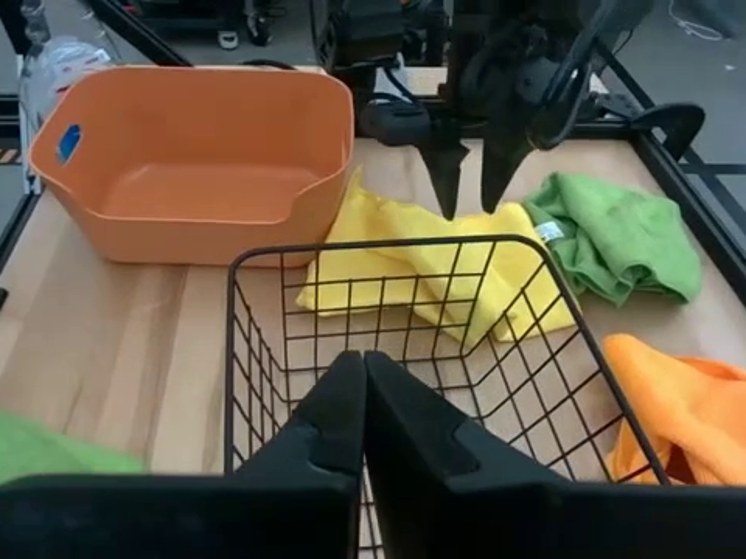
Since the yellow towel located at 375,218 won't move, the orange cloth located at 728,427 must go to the left in the image to meet it.
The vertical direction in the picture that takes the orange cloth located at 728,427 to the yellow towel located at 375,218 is up.
